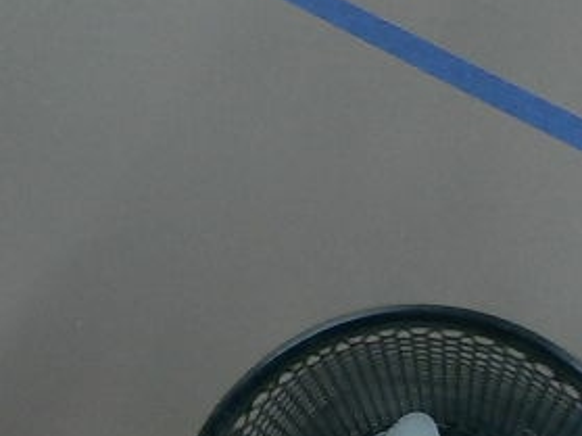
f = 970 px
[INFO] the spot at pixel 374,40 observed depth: 12in.
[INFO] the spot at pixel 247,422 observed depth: 7in.
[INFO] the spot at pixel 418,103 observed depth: 12in.
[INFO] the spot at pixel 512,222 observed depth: 11in.
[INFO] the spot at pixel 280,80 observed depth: 12in.
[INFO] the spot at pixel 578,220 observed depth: 11in.
